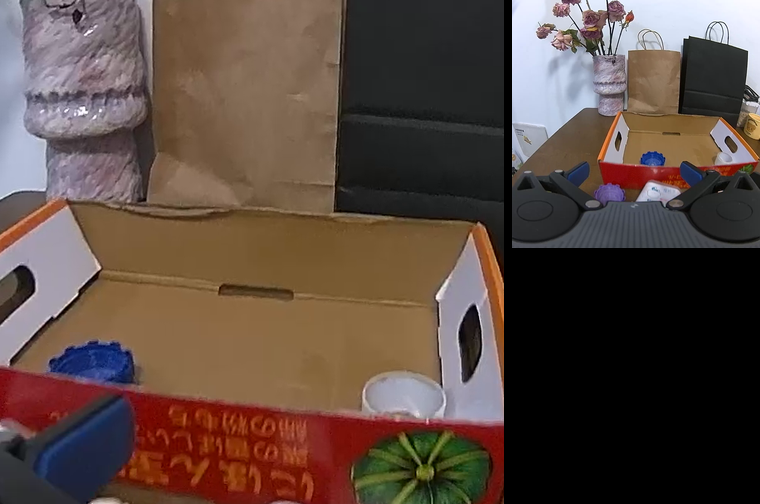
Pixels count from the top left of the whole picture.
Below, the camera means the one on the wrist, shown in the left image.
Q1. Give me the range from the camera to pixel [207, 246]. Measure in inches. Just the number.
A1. 19.0

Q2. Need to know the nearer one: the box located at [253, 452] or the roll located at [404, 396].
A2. box

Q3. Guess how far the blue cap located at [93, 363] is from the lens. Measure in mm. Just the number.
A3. 367

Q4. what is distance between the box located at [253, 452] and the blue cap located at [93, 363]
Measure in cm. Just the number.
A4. 14.9

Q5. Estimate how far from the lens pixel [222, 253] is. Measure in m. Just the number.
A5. 0.483

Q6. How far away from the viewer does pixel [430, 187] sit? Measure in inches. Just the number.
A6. 20.0

